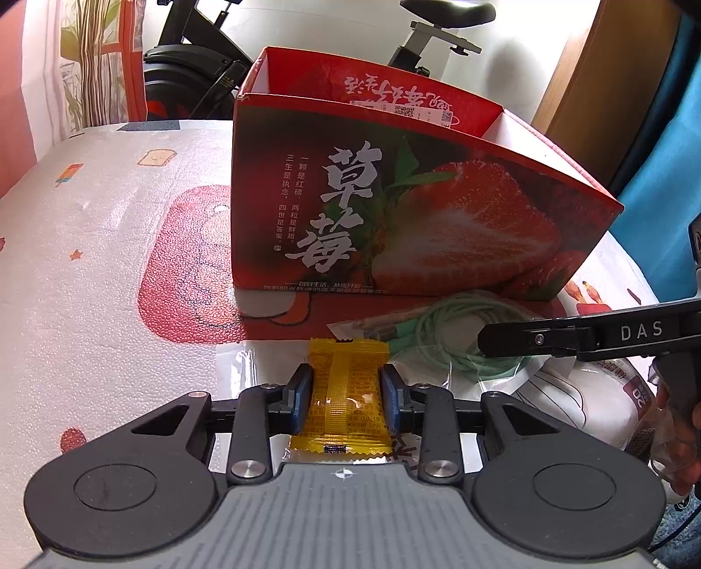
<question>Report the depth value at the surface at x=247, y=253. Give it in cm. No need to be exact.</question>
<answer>19 centimeters.</answer>
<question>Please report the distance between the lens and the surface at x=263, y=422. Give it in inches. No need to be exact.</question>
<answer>It's about 3 inches away.</answer>
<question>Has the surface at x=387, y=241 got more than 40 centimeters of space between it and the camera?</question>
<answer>no</answer>
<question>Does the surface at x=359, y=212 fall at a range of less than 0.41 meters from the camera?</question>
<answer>yes</answer>
